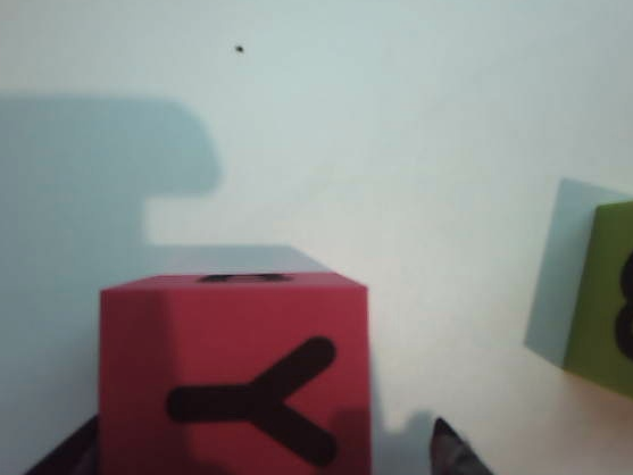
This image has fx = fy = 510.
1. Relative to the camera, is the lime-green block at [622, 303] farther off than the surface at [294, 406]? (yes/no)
yes
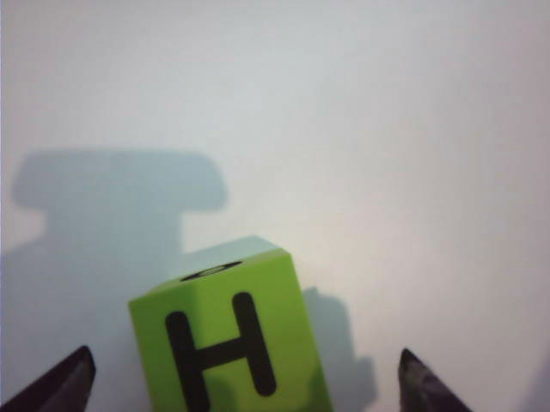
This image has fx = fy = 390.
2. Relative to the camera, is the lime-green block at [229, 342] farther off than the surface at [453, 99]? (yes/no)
no
